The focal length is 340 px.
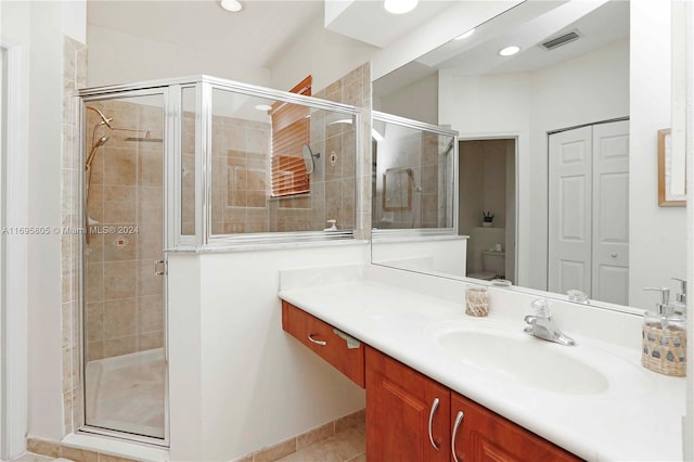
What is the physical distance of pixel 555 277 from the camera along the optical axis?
1163mm

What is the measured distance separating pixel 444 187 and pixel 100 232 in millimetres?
1847

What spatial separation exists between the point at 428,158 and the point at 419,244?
42cm

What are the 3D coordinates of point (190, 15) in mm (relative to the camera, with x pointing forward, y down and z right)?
(2445, -1538, -1119)

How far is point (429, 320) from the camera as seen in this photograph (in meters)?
1.22

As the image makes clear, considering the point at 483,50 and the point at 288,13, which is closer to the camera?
the point at 483,50

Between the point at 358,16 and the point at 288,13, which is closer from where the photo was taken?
the point at 358,16

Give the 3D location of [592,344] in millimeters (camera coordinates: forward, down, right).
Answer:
(1003, 332, 720)

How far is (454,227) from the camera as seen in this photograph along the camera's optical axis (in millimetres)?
1496

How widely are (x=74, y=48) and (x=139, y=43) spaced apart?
1240 mm

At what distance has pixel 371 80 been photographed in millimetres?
1962

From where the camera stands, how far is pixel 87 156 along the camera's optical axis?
177 centimetres

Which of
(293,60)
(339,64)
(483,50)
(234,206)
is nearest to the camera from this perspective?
(483,50)

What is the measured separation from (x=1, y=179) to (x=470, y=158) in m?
2.12

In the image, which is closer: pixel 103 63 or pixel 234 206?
pixel 234 206

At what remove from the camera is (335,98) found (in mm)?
2271

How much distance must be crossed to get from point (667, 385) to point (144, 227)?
2.20 m

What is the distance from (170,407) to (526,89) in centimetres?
198

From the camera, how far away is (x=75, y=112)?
1.68 m

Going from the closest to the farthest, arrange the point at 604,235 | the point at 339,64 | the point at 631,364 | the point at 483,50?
the point at 631,364 → the point at 604,235 → the point at 483,50 → the point at 339,64

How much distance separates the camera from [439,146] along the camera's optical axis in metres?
1.54

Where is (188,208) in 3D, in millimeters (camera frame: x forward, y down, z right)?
(1551, -101, -720)

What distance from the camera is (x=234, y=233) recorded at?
1.64 metres
